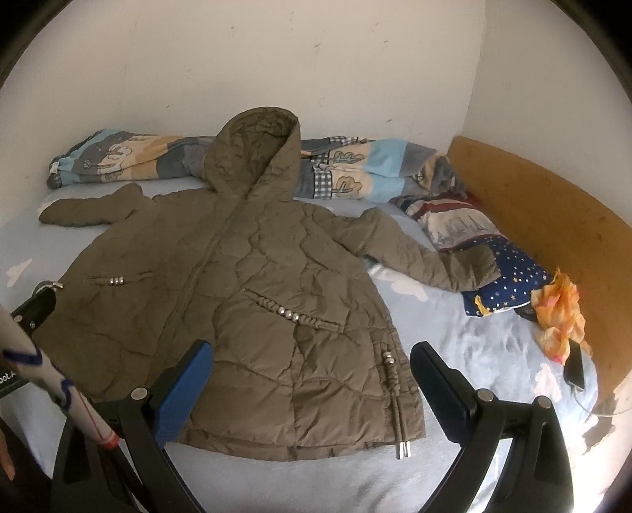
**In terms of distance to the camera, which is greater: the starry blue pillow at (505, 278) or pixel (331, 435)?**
the starry blue pillow at (505, 278)

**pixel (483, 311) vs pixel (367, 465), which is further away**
pixel (483, 311)

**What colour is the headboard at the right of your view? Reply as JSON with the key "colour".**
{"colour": "brown"}

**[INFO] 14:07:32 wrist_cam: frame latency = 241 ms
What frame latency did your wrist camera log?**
The logged frame latency was 241 ms.

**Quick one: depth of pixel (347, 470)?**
17.5 cm

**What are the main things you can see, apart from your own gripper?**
Hooded jacket, bed, patterned blanket, pillow, headboard, crumpled orange item, dark phone-like device

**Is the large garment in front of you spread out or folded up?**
Spread out

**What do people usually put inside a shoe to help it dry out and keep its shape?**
Crumpled newspaper

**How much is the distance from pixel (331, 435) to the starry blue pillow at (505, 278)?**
53.7 cm

